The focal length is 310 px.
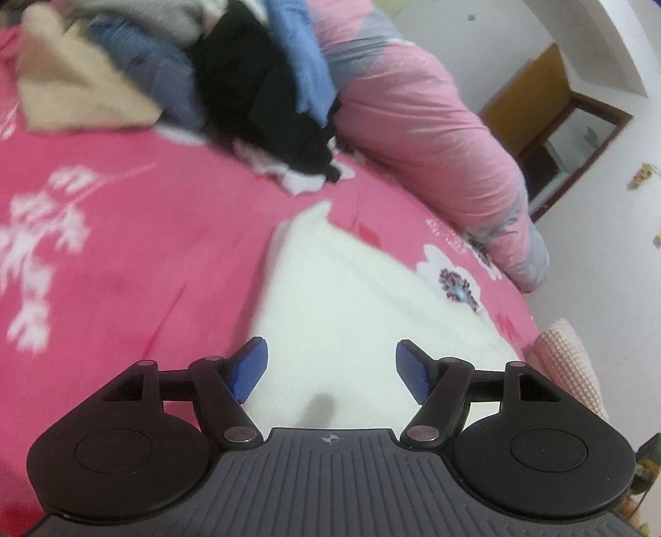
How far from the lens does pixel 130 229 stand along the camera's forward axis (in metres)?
0.19

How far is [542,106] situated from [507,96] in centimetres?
47.4

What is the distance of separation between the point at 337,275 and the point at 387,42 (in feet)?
1.60

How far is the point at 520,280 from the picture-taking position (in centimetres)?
99.1

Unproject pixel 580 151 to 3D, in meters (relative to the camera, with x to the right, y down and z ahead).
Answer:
(2.514, -1.211, 2.186)

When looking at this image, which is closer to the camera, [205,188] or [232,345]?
[232,345]

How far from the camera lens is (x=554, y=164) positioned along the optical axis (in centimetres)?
250.4

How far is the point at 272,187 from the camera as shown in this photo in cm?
37.1

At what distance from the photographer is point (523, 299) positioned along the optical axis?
96.7 centimetres

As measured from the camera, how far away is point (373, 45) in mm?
459

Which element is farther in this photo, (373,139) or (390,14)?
(390,14)

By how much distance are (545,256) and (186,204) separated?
3.965 feet

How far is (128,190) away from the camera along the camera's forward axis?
213 mm

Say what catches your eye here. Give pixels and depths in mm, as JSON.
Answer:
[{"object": "soft cream-white garment", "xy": [351, 298], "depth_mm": 271}, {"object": "pink flowered bed cover", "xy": [124, 248], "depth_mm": 178}]

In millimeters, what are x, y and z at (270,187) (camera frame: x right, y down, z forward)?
(-75, -105, 369)

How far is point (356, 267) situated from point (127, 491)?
29.0 cm

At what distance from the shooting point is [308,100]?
0.44 metres

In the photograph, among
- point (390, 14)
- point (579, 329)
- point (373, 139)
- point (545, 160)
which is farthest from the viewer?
point (545, 160)
